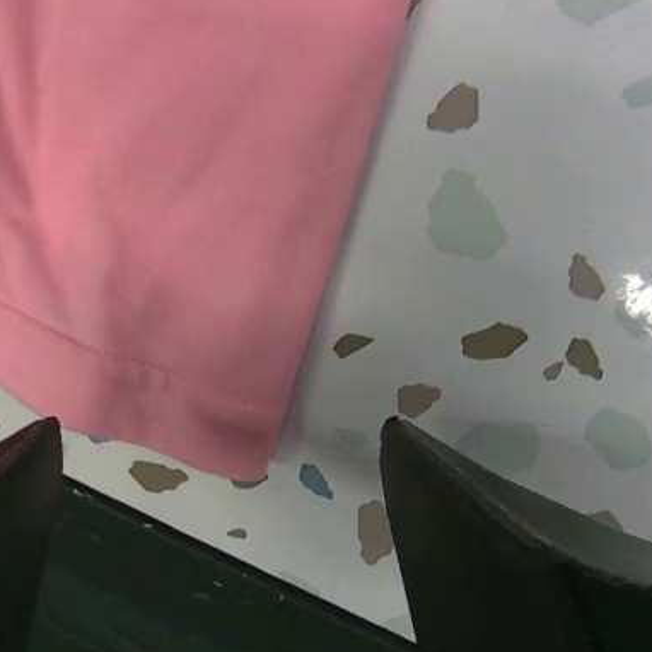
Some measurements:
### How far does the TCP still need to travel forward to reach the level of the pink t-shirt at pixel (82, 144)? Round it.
Roughly 3 inches ahead of the tips.

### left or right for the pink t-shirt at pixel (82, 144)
Left, judging by the image.

